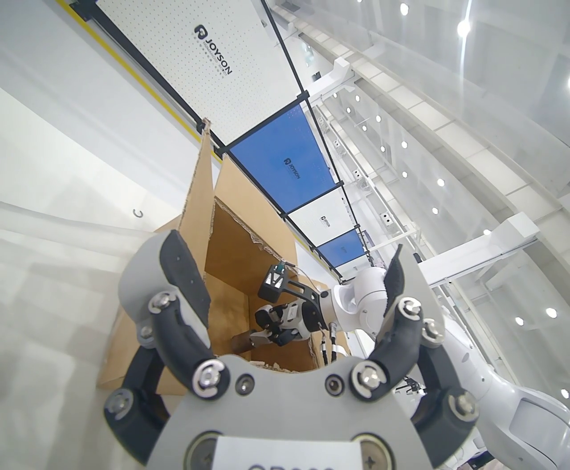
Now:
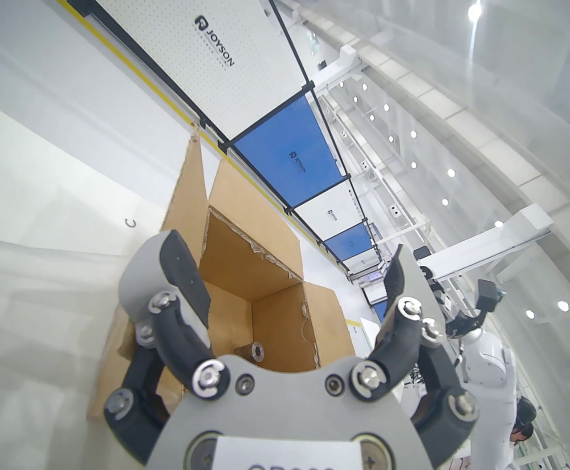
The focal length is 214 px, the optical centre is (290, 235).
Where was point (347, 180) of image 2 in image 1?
[340, 188]
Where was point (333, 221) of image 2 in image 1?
[326, 227]
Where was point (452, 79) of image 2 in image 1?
[441, 92]
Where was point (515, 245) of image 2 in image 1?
[503, 252]
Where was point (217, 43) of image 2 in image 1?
[216, 52]
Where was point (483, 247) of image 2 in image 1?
[472, 254]
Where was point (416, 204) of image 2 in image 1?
[406, 213]
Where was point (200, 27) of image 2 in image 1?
[199, 36]
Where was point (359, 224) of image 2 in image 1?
[351, 231]
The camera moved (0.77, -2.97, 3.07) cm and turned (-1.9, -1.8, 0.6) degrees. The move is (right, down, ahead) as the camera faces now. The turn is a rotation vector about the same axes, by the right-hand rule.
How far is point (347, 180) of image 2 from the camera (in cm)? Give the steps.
In image 1: (340, 188)
Lens distortion: small
Without the rotation = (340, 188) rotated by (1.9, 1.8, -0.6) degrees = (347, 180)
Disparity in x = 347 - 347 = 0 px, too small to triangulate
Depth by eye ≈ 318.8 cm
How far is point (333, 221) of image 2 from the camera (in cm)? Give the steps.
In image 1: (326, 227)
Lens distortion: small
Without the rotation = (326, 227) rotated by (1.9, 1.8, -0.6) degrees = (333, 219)
Disparity in y = 219 - 221 = -2 px, too small to triangulate
Depth by eye ≈ 392.8 cm
